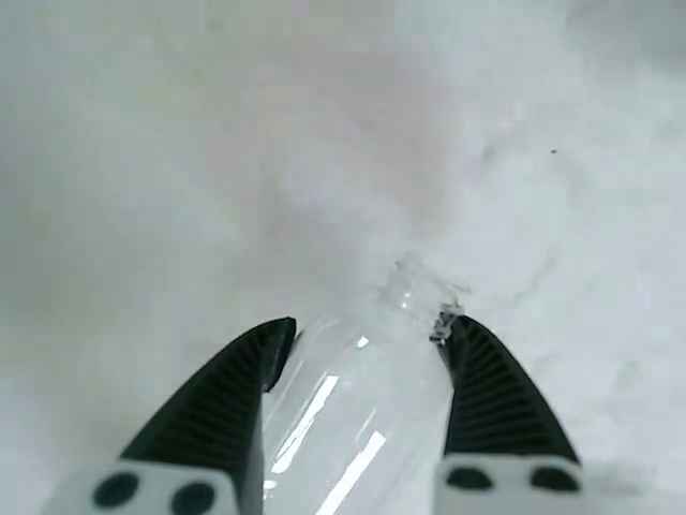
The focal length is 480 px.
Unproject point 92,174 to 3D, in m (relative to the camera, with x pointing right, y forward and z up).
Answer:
(-0.075, 0.140, 0.024)

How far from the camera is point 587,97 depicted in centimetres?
13.2

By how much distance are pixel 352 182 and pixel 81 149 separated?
77 millimetres

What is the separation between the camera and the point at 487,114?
13.4cm

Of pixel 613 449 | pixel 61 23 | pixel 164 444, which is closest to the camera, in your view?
pixel 164 444

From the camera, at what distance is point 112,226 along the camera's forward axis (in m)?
0.14

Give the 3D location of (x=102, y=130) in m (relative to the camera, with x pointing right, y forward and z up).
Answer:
(-0.070, 0.136, 0.036)

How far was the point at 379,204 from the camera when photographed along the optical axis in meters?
0.14

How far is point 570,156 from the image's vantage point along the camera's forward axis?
13.8 cm

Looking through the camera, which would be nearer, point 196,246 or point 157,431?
point 157,431

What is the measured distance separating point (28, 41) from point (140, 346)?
0.09m

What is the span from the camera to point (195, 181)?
5.54 inches

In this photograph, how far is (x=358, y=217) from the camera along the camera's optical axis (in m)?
0.14

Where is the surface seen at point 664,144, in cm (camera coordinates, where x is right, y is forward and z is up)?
(8.8, 13.6, 3.2)

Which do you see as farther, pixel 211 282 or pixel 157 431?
pixel 211 282

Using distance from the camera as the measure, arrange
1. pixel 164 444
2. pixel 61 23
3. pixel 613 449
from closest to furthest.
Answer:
pixel 164 444
pixel 61 23
pixel 613 449

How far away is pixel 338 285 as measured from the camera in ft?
0.50

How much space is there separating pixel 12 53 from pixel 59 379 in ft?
0.34

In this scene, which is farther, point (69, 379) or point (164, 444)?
point (69, 379)

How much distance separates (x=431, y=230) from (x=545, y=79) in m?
0.05

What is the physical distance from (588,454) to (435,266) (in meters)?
0.09

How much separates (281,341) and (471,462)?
0.06 meters

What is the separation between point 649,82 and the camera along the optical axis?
131 mm
